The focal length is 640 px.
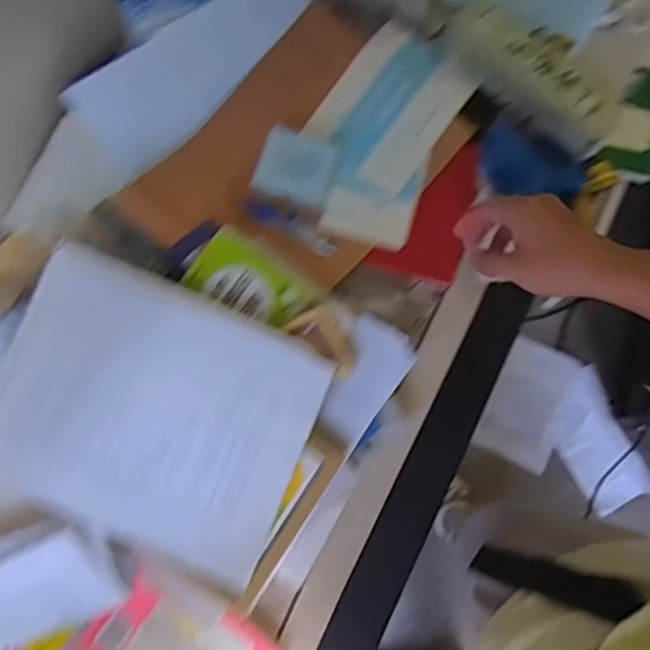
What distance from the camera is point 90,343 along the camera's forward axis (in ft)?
1.955

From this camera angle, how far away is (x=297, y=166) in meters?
0.674

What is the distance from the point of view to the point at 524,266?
497 millimetres

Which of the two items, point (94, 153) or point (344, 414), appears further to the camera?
point (94, 153)

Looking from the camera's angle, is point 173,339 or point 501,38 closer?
point 173,339

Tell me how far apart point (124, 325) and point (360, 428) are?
0.240 m

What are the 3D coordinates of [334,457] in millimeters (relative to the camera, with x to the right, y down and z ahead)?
(9, 124, 598)

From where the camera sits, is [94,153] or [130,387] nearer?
[130,387]

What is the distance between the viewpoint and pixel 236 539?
56.2cm

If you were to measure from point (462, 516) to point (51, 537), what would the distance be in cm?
89.0

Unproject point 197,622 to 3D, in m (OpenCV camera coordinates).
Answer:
(-0.122, 0.285, 0.615)

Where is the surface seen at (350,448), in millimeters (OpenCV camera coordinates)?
(25, 118, 614)

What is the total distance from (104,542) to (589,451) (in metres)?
1.073

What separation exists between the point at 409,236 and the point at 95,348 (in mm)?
342

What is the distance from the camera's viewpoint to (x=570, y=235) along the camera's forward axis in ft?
1.581

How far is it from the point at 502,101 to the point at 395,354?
1.063ft

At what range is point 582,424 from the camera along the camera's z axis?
1343mm

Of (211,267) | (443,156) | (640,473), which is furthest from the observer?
(640,473)

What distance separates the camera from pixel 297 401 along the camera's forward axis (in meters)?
0.579

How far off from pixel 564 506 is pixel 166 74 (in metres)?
1.132

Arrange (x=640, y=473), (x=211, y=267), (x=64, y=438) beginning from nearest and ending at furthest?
(x=64, y=438) < (x=211, y=267) < (x=640, y=473)

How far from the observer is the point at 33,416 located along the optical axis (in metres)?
0.579

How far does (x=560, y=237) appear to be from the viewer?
0.485 m
